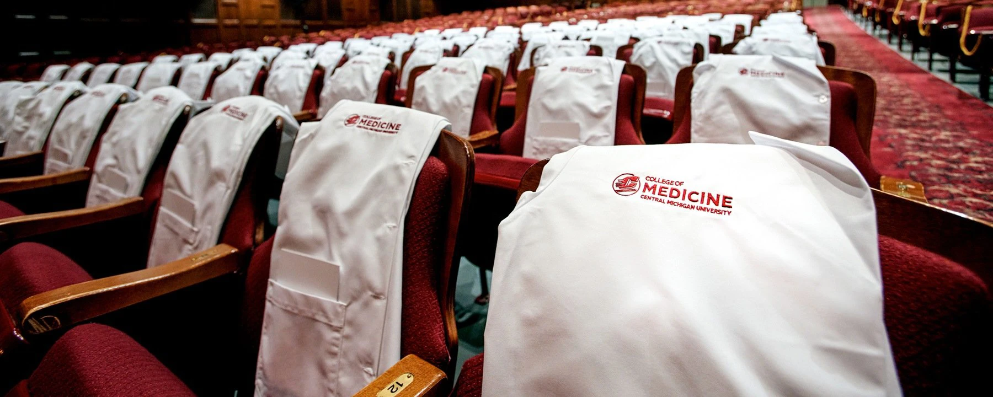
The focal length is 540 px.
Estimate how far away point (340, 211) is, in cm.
93.0
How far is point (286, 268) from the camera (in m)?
0.987
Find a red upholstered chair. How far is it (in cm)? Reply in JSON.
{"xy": [843, 122], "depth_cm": 128.8}
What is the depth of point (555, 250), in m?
0.655
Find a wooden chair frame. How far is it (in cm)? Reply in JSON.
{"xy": [829, 74], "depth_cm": 132.4}
